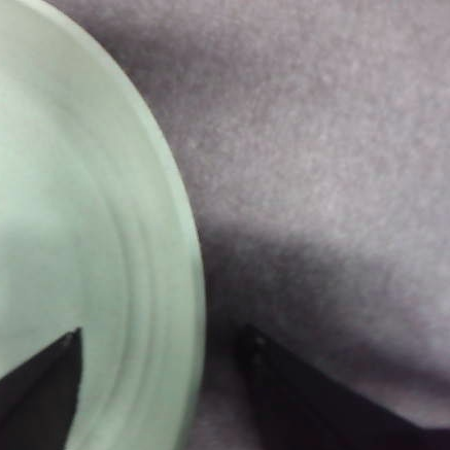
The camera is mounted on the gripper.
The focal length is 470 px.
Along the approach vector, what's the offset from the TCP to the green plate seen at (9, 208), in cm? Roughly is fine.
3 centimetres.

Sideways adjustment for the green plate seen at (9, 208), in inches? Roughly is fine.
Left by 2 inches.

